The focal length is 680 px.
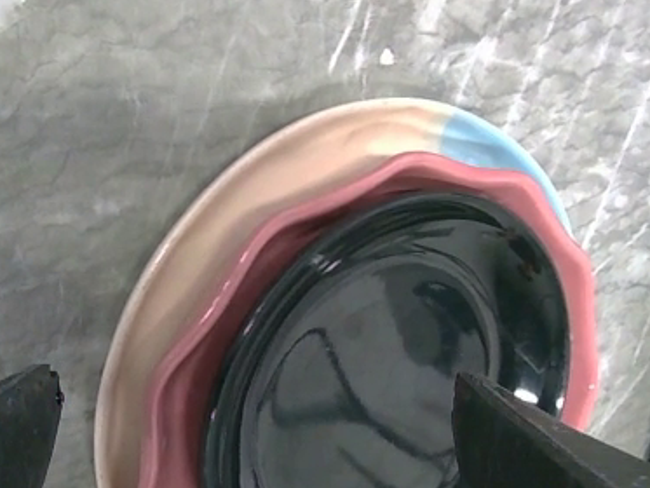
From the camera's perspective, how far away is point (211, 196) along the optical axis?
7.50 inches

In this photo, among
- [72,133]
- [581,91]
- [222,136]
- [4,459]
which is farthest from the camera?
[581,91]

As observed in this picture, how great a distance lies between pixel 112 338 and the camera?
197mm

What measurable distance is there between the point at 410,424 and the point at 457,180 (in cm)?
8.6

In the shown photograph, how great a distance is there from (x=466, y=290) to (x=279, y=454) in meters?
0.08

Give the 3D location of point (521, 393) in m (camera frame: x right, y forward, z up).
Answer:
(0.072, 0.252, -0.055)

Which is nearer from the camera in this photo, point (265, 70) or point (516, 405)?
point (516, 405)

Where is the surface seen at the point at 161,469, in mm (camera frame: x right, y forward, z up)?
(-45, 182, -63)

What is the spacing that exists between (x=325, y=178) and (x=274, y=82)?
0.108 feet

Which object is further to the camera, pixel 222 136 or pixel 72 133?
pixel 222 136

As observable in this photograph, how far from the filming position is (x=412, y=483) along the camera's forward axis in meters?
0.24

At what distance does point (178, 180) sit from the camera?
7.85 inches

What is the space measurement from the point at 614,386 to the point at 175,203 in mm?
261

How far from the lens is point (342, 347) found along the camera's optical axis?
212 millimetres

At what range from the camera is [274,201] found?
20.8cm

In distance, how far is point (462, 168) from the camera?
0.22m

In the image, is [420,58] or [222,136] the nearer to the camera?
[222,136]

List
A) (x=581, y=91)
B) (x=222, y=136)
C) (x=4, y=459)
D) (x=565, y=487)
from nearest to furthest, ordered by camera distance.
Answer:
(x=565, y=487) → (x=4, y=459) → (x=222, y=136) → (x=581, y=91)

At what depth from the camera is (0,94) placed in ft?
0.55

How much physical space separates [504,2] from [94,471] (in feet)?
0.70

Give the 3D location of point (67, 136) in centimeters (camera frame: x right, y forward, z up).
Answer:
(-6.8, 17.9, 2.8)

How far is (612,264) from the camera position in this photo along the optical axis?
33.0cm
